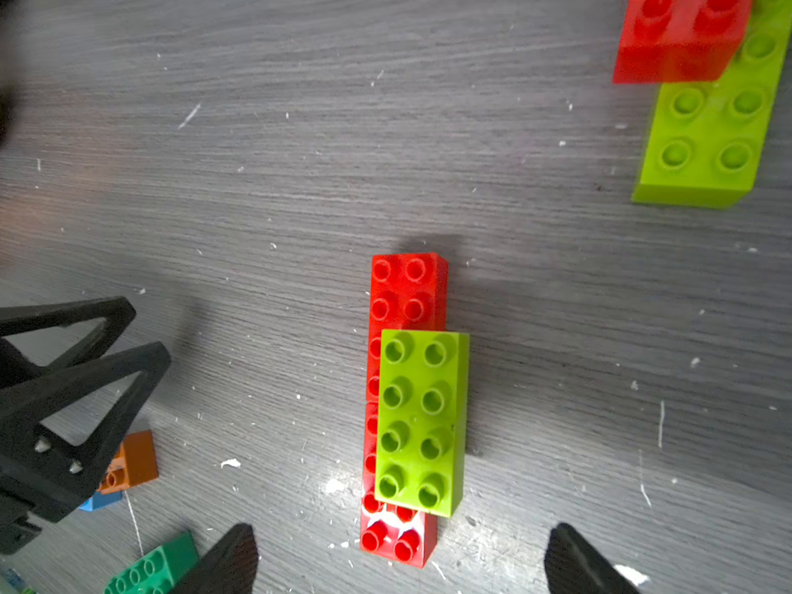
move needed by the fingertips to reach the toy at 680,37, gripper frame right: 7.9 cm, up: 11.2 cm and forward: 7.0 cm
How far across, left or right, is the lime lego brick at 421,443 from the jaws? right: 0.4 cm
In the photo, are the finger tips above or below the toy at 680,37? below
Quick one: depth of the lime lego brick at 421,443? 13.4 cm
